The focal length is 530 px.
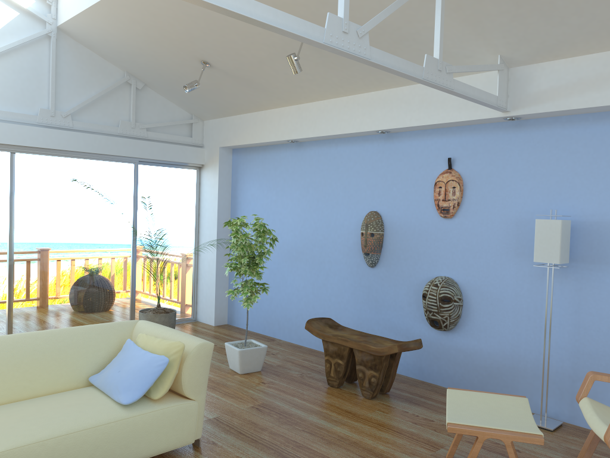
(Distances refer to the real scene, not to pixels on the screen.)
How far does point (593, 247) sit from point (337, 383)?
219 centimetres

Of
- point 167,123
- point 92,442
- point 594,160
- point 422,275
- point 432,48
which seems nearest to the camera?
point 92,442

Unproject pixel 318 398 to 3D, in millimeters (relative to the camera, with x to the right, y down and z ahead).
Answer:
(109, 1318, 4108)

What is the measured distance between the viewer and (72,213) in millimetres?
5614

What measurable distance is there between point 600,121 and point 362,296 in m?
2.51

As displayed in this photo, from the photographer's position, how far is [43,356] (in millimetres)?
3121

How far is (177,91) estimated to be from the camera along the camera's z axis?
6053 millimetres

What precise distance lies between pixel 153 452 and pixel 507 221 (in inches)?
117

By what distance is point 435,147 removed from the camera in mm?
4548

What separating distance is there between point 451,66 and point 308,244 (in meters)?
2.76

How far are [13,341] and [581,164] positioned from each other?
12.7ft

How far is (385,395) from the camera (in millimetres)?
4229

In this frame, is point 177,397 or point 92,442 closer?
point 92,442

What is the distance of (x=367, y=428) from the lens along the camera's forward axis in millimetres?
3571

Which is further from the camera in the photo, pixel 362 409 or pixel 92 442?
pixel 362 409

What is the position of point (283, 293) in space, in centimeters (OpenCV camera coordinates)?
(-24, 72, 592)

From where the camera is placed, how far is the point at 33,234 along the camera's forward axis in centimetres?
535

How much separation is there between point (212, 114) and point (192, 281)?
2122mm

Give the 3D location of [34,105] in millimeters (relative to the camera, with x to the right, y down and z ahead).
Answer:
(-2730, -1240, 5327)

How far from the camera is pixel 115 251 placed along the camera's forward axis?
598cm

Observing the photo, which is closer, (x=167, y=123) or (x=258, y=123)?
(x=258, y=123)

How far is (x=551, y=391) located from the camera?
12.7 feet

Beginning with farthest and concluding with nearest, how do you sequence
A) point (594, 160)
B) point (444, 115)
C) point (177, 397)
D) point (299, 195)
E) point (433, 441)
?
point (299, 195) → point (444, 115) → point (594, 160) → point (433, 441) → point (177, 397)
